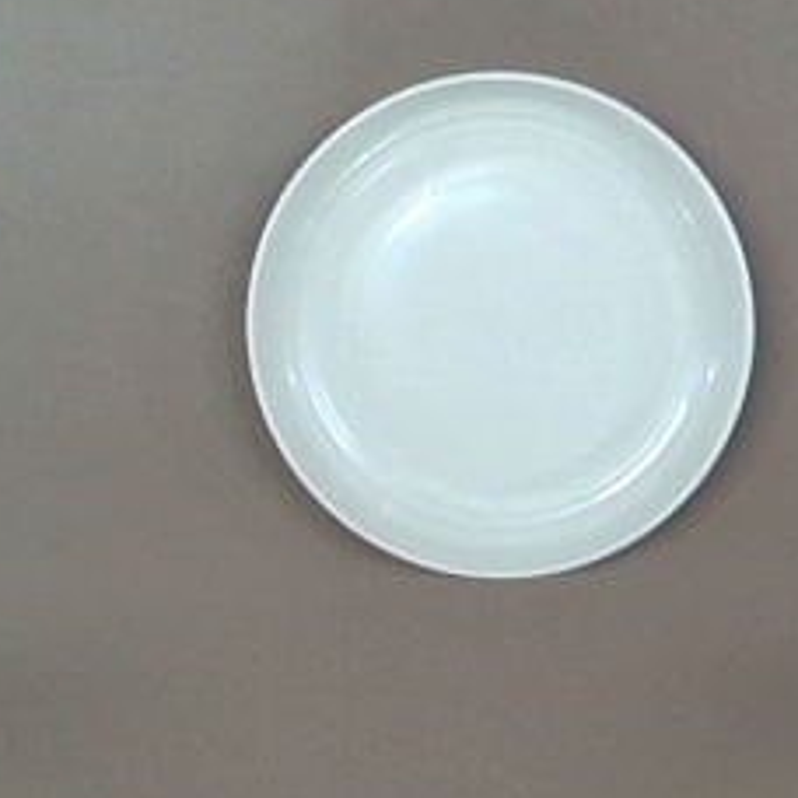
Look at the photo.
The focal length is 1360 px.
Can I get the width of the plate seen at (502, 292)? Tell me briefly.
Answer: It measures about 19.7 cm.
